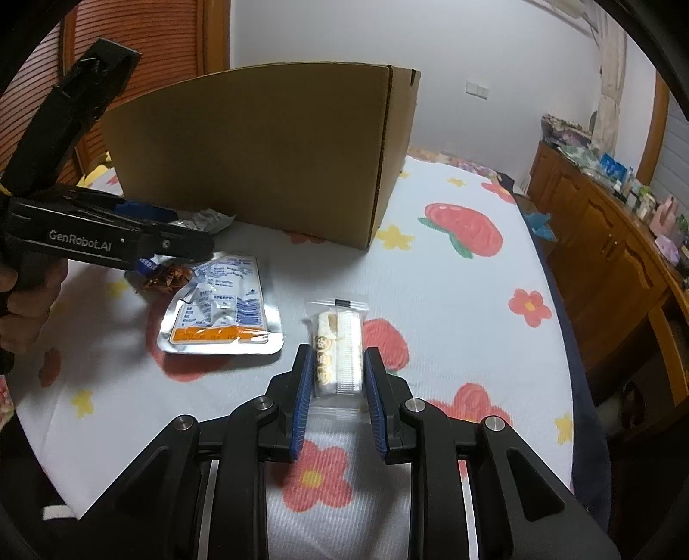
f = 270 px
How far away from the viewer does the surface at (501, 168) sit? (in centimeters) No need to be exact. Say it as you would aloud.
one hundred sixty-seven centimetres
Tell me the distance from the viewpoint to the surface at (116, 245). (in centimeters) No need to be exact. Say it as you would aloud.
nine centimetres
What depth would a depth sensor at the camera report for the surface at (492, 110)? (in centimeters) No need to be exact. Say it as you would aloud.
one hundred thirty-seven centimetres
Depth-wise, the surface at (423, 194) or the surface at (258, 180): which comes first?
the surface at (258, 180)
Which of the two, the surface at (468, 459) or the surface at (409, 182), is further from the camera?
the surface at (409, 182)
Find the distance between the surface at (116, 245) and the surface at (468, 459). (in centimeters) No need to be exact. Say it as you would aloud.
sixteen centimetres
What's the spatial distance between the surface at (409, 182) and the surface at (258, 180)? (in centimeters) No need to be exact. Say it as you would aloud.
seventeen centimetres
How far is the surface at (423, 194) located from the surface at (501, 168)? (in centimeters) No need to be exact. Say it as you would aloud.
two hundred five centimetres
